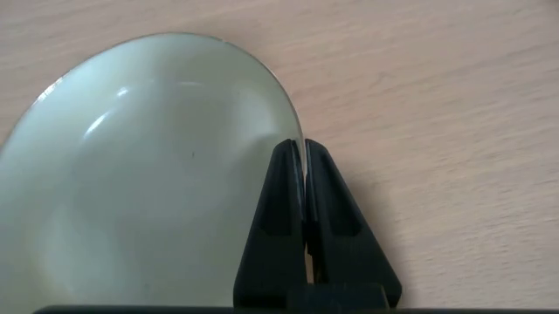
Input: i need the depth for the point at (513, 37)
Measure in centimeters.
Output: Approx. 17.1 cm.
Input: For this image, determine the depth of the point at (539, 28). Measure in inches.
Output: Approx. 6.7 in.
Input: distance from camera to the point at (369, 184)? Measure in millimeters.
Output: Approx. 152 mm.
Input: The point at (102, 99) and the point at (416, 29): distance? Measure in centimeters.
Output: Approx. 19.7 cm.
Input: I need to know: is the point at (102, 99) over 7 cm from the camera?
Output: Yes.
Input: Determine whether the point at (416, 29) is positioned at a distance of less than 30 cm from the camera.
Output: Yes.
